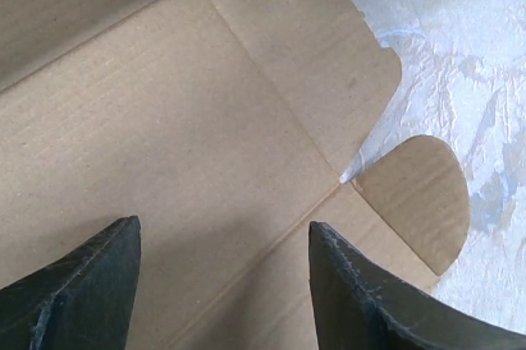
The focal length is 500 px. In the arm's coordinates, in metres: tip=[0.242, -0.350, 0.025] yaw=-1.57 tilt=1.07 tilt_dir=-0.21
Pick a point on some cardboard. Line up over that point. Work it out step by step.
Cardboard: pixel (218, 101)
Going straight down, the gripper lands at: (207, 234)
Offset right in the image ≈ 0.002 m
Offset up in the image ≈ 0.044 m
Image right, in the arm's axes = (cos(yaw), sin(yaw)) = (cos(-1.57), sin(-1.57)) = (0.001, -1.000)
Image up, in the arm's axes = (-sin(yaw), cos(yaw)) = (1.000, 0.001)
Move = offset right × image right + offset up × image up = 0.002 × (0.001, -1.000) + 0.044 × (1.000, 0.001) = (0.044, -0.002) m
Goal = tip + move = (0.242, -0.350) + (0.044, -0.002) = (0.286, -0.352) m
Distance to move = √(0.044² + (-0.002)²) = 0.044 m
Lined up before moving (within 0.02 m)? 0.044 ≥ 0.02, so no
